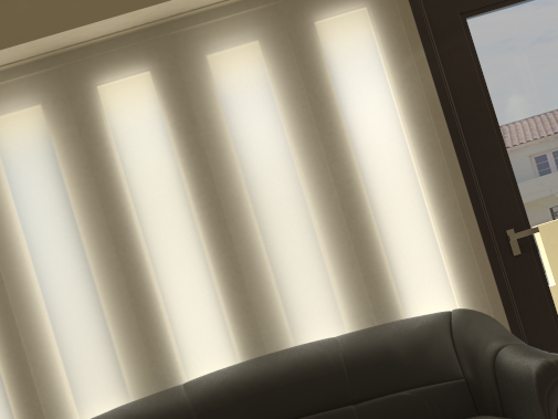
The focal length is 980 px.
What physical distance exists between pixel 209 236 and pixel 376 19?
134cm

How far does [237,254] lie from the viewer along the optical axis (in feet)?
15.5

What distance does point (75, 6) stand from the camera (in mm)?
4503

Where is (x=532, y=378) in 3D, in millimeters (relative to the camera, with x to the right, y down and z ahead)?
(973, 651, 3761)

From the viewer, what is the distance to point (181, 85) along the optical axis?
4.78m

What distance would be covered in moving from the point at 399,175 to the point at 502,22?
942 mm

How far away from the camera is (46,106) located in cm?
473

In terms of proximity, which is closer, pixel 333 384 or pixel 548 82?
pixel 333 384

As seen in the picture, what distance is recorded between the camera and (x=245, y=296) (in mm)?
4705

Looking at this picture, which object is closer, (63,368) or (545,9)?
(63,368)

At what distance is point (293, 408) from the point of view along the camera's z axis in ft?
13.9

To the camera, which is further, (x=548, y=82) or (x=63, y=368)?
(x=548, y=82)

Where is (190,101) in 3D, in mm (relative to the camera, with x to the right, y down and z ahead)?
(-429, -522, 4781)

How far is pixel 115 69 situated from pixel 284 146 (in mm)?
898

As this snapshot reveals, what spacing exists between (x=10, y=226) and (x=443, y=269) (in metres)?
2.10

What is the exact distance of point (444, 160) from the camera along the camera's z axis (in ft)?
15.9

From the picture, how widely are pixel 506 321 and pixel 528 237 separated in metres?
0.44

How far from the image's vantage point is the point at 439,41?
4.93 metres

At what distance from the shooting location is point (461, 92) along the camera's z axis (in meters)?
4.91

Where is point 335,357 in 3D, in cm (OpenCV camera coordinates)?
(25, 66, 433)

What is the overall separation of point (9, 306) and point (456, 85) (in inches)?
95.7

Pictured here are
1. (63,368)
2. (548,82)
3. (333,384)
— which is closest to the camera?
(333,384)

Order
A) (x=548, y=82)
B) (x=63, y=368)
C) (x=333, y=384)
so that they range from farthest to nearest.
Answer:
(x=548, y=82) → (x=63, y=368) → (x=333, y=384)
